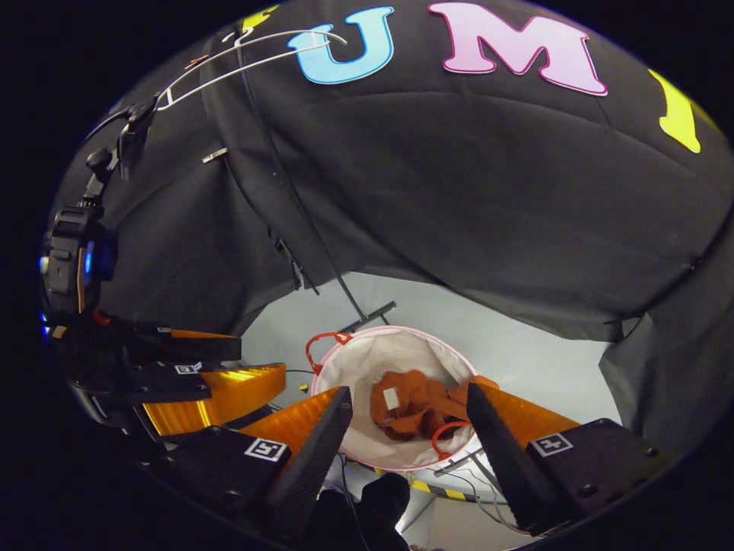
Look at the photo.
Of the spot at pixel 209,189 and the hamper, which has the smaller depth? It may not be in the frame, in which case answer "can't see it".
hamper
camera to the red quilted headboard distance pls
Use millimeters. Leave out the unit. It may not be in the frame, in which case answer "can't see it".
can't see it
